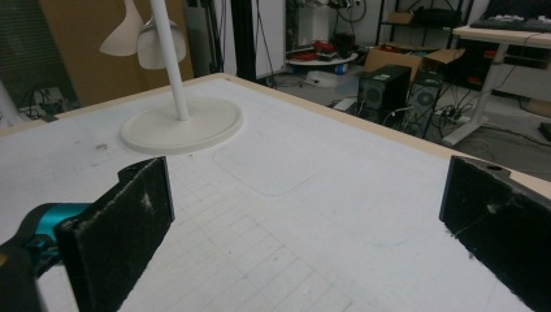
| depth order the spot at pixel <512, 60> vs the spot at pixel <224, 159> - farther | the spot at pixel <512, 60> |
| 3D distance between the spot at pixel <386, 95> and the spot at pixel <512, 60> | 67 cm |
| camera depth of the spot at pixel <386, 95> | 162 cm |
